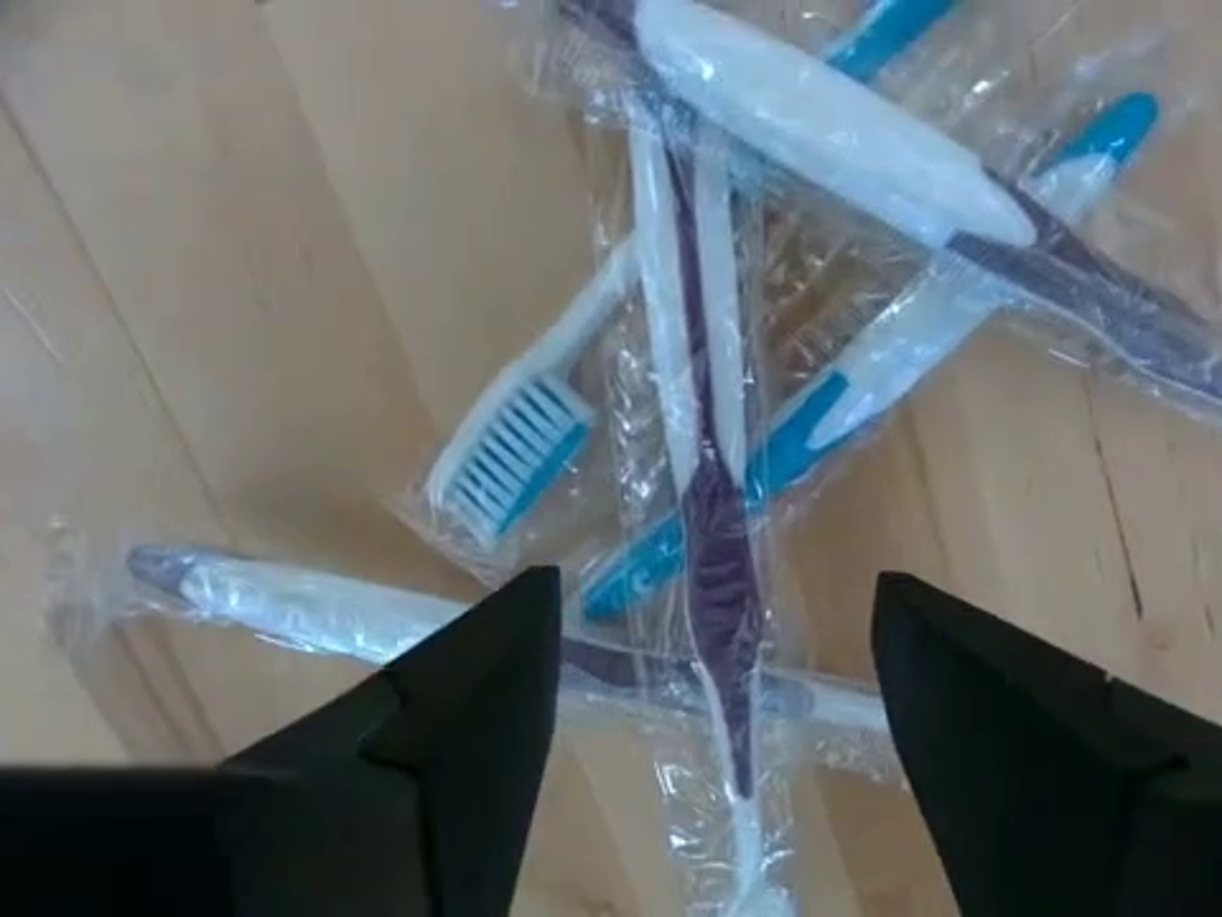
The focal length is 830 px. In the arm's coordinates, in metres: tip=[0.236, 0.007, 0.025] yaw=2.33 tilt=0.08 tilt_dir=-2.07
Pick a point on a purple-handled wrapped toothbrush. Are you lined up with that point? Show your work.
Purple-handled wrapped toothbrush: pixel (703, 485)
Where the gripper would land: (709, 537)
Gap right in the picture ≈ -0.001 m
Gap up in the picture ≈ 0.009 m
Picture right, in the arm's axes = (cos(yaw), sin(yaw)) = (cos(2.33), sin(2.33)) = (-0.688, 0.725)
Picture up, in the arm's axes = (-sin(yaw), cos(yaw)) = (-0.725, -0.688)
Move = gap right * picture right + gap up * picture up = -0.001 * (-0.688, 0.725) + 0.009 * (-0.725, -0.688) = (-0.006, -0.007) m
New position = tip + move = (0.236, 0.007) + (-0.006, -0.007) = (0.230, 0.000) m
Distance to move = sqrt((-0.006)^2 + (-0.007)^2) = 0.009 m
Lined up (within 0.02 m)? 0.009 < 0.02, so yes
